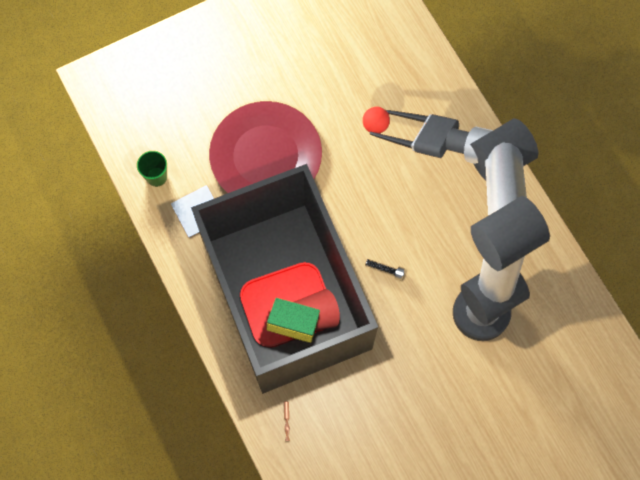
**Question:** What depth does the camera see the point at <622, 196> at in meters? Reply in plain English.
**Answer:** Around 2.99 m.

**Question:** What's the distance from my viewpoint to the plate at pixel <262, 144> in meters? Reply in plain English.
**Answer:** The depth is 2.38 m.

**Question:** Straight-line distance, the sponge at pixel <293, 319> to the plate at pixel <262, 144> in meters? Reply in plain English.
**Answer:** 0.49 m or so.

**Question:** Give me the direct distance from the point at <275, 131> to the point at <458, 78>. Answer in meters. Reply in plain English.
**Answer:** 0.46 m or so.

